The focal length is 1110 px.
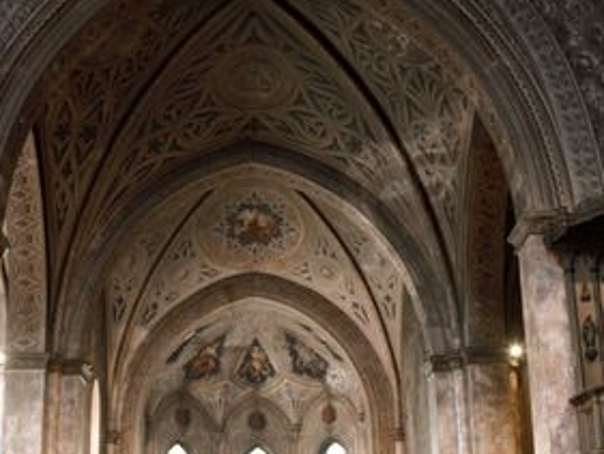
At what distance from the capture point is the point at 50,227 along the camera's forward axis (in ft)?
60.9

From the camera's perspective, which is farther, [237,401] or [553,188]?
[237,401]

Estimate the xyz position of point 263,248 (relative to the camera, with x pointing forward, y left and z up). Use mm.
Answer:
(25456, 897, -501)

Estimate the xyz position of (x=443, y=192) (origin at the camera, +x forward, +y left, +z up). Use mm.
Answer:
(18998, -2402, 574)

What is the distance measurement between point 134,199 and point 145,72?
9.81ft

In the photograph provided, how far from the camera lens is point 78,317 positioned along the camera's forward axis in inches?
761

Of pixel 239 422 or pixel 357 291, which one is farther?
pixel 239 422

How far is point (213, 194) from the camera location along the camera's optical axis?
23.5 m

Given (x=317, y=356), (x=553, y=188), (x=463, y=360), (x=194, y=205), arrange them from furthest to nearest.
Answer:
1. (x=317, y=356)
2. (x=194, y=205)
3. (x=463, y=360)
4. (x=553, y=188)

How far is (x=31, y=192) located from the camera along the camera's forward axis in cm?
1793

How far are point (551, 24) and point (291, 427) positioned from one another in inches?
962

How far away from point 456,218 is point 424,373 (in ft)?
12.2

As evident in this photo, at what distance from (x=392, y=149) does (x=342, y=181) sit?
76.9 inches

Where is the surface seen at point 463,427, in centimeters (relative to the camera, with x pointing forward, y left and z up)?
(1832, -267, -332)

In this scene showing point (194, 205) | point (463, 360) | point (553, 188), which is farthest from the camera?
point (194, 205)

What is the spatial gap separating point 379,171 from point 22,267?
6.54m

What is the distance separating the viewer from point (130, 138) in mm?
19107

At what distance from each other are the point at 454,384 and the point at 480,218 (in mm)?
2878

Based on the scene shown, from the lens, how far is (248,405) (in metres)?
35.5

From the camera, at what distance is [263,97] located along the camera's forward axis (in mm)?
20154

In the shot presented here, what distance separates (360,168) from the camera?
67.3ft

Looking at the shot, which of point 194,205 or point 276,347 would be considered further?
point 276,347

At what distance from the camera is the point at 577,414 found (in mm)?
11538
